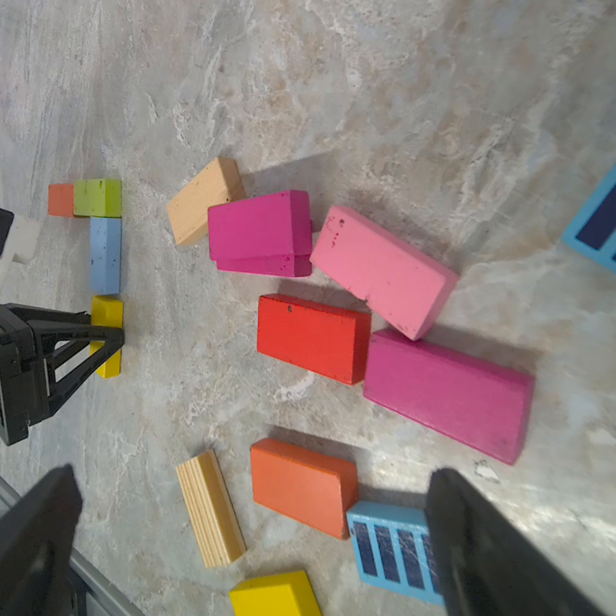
Q: What's the minimum gripper opening that fits around the orange block at (306, 483)?
A: 34 mm
Q: What distance separates the light blue block at (105, 226) from the camera?
A: 359 mm
